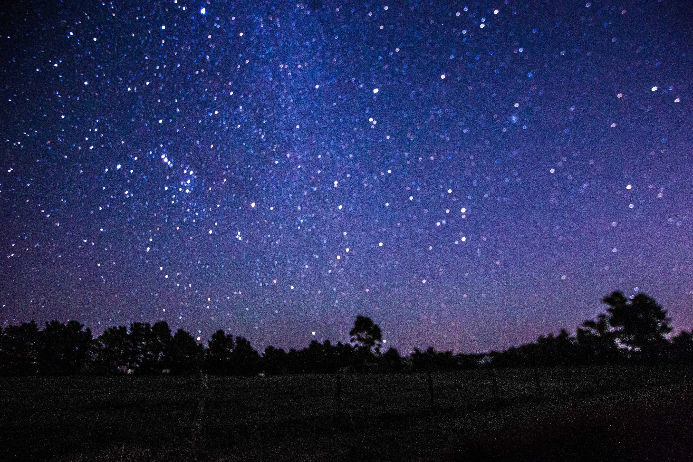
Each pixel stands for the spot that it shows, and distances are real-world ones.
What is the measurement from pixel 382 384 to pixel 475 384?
7925 millimetres

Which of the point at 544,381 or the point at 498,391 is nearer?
the point at 498,391

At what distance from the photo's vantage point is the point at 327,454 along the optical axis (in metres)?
6.77

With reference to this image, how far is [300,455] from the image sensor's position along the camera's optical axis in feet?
21.8

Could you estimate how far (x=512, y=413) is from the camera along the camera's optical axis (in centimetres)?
1147

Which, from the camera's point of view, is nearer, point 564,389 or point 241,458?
point 241,458

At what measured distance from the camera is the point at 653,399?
13172 mm

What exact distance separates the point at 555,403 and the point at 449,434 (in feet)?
26.6

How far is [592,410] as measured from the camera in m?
11.1

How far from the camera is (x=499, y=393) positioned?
1452 cm

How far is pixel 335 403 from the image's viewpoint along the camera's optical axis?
14703 mm

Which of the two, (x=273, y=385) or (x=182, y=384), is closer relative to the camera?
(x=182, y=384)

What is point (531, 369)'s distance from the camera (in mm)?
46406

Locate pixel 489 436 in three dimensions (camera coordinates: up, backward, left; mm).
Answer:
(-4727, -7961, -3293)

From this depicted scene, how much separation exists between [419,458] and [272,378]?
102 feet

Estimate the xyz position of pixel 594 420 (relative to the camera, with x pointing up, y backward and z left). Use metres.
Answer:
(-4.88, -8.94, -6.41)

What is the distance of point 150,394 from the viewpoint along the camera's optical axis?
1672 centimetres

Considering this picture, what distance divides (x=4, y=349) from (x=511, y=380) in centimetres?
3919

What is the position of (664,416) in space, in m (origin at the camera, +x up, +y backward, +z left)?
(-4.78, -8.93, -8.21)

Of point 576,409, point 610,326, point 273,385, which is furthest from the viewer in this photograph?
point 610,326

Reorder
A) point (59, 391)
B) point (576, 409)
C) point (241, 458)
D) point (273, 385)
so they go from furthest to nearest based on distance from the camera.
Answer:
point (273, 385) > point (576, 409) > point (59, 391) > point (241, 458)

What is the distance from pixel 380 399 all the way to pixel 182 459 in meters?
12.4

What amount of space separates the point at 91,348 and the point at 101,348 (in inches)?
401
